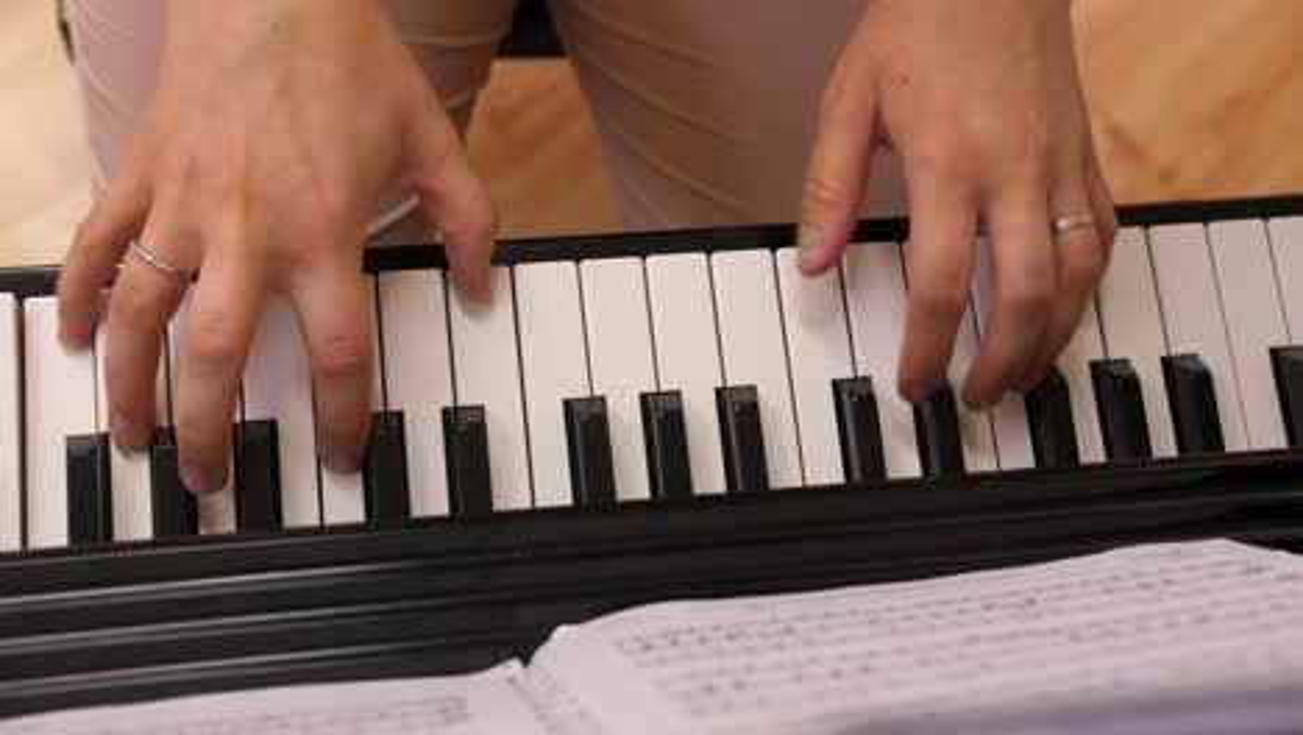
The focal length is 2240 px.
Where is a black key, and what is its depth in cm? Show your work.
Position in the image: (257, 477)
Edge pixels: (257, 421), (260, 530)
Size in the image = √((260 − 257)² + (530 − 421)²) = 109 px
Actual size ≈ 3.8 cm
Depth = focal length × actual size / size in the image = 2240 × 3.8 / 109 = 78.1 cm
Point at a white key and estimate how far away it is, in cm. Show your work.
Position in the image: (51, 419)
Edge pixels: (48, 547), (54, 302)
Size in the image = √((54 − 48)² + (547 − 302)²) = 245 px
Actual size ≈ 8.6 cm
Depth = focal length × actual size / size in the image = 2240 × 8.6 / 245 = 78.6 cm
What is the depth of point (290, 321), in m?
0.797
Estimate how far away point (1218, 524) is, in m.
0.750
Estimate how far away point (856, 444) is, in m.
0.810
